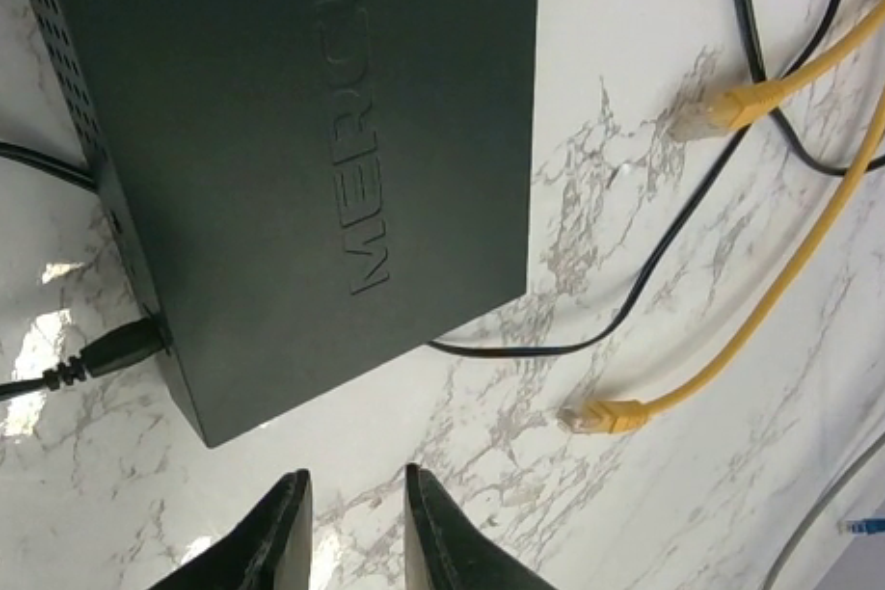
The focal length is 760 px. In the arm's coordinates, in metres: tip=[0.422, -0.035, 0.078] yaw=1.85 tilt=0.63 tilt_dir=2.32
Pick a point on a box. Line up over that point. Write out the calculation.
Box: at (313, 135)
Where the gripper would land: (261, 385)
Gap right in the image: about 0.016 m
Gap up in the image: about 0.055 m
Image right, in the arm's axes = (cos(yaw), sin(yaw)) = (cos(1.85), sin(1.85)) = (-0.276, 0.961)
Image up, in the arm's axes = (-sin(yaw), cos(yaw)) = (-0.961, -0.276)
Move = gap right * image right + gap up * image up = 0.016 * (-0.276, 0.961) + 0.055 * (-0.961, -0.276) = (-0.057, 0.000) m
Target = tip + move = (0.422, -0.035) + (-0.057, 0.000) = (0.365, -0.035) m
Length of the move = sqrt((-0.057)^2 + 0.000^2) = 0.057 m
Lined up to begin with (within 0.02 m)? 0.057 >= 0.02, so no
